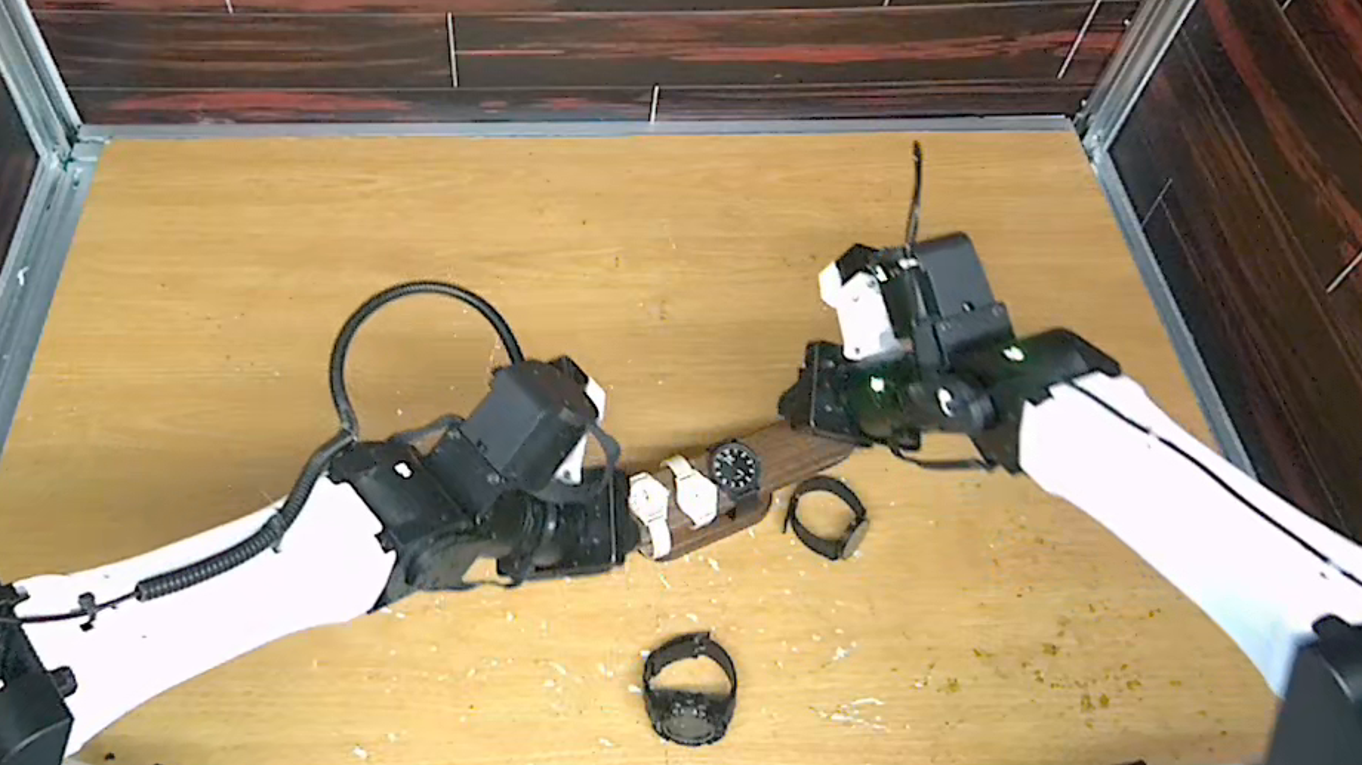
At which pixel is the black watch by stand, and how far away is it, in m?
(792, 520), 0.923 m
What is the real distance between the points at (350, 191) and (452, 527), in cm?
64.1
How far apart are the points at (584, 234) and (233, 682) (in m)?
0.537
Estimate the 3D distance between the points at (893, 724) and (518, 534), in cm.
37.9
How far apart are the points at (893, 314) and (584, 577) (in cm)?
26.3
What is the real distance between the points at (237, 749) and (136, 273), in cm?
48.0
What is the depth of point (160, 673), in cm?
47.6
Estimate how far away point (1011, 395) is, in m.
0.597
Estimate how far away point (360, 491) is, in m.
0.580
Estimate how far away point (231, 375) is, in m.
1.031
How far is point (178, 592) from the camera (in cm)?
48.3
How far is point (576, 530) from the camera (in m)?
0.705
